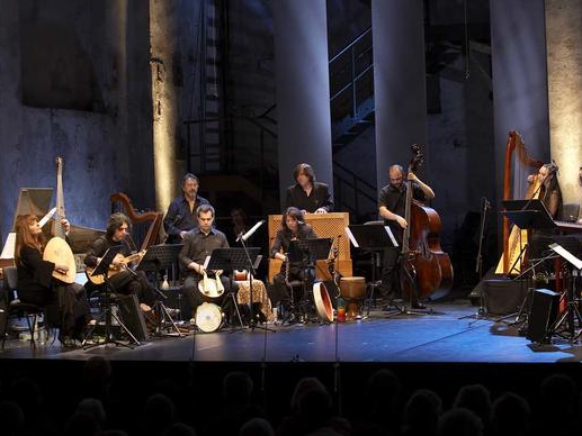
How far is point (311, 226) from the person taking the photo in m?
11.5

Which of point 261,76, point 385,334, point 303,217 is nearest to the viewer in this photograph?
point 385,334

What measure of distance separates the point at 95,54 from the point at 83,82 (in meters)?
0.49

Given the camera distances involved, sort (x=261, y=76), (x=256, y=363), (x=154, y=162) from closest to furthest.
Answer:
1. (x=256, y=363)
2. (x=154, y=162)
3. (x=261, y=76)

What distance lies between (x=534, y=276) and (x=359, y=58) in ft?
36.0

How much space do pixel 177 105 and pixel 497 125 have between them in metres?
6.13

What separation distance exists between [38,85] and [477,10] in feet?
27.7

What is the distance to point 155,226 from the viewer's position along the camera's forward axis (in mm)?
11329

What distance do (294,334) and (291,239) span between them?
1.55 m

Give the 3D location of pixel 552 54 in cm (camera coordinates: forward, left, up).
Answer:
(1325, -354, 222)

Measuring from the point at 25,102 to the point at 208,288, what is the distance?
6.00 m

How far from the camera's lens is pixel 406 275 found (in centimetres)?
1098

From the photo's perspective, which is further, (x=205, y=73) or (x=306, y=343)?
(x=205, y=73)

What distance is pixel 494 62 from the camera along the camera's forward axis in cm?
1325

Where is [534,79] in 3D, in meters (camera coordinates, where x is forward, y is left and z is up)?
(12.89, -3.21, 1.84)

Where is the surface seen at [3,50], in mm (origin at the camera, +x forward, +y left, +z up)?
(13545, 3920, 2299)

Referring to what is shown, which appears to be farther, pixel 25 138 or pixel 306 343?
pixel 25 138

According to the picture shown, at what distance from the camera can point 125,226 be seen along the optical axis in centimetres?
986

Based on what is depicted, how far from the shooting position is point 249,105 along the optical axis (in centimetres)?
1936

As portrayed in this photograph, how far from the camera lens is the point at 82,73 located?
1543cm

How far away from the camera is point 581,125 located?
1286 cm

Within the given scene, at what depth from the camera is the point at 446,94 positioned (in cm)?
1880

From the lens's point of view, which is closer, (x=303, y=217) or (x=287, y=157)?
(x=303, y=217)
